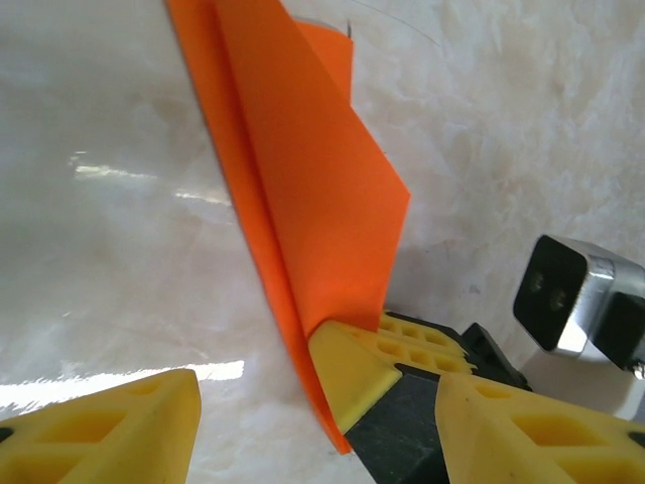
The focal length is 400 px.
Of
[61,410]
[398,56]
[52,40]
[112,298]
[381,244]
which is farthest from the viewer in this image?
[398,56]

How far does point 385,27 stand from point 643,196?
1.340 ft

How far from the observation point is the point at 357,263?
0.500 feet

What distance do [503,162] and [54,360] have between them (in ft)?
0.82

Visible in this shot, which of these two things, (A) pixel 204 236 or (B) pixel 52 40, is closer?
(B) pixel 52 40

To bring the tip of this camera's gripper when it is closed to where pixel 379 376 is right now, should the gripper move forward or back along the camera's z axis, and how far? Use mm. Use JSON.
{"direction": "forward", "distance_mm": 43}

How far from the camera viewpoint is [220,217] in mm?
145

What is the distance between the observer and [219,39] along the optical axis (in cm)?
13.0

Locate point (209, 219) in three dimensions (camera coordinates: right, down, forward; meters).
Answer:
(-0.038, -0.009, 0.143)

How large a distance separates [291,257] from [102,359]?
7.3 cm

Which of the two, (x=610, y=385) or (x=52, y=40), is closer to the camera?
(x=52, y=40)

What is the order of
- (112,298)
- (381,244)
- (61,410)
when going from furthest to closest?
(381,244)
(112,298)
(61,410)

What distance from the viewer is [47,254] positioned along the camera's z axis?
0.12 metres

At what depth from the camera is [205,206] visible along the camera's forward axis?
141 millimetres

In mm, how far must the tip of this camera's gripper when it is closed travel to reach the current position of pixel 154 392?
37

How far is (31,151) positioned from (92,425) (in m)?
0.08

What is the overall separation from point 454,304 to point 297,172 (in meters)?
0.15

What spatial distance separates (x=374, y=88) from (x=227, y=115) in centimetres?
7.3

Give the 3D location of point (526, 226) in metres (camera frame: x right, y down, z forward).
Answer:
(0.151, -0.014, 0.282)

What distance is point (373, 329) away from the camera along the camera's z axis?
0.16 m

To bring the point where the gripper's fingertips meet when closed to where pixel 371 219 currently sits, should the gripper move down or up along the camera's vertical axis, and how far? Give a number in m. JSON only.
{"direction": "up", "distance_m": 0.044}

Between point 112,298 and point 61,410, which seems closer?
point 61,410

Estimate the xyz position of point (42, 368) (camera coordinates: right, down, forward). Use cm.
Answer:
(-8.4, 3.8, 12.1)

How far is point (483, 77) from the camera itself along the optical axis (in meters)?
0.22

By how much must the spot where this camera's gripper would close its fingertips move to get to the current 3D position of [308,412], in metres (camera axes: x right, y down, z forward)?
(-0.004, 0.047, 0.097)

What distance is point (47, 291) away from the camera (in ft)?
0.39

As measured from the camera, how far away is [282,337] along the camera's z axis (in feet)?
0.57
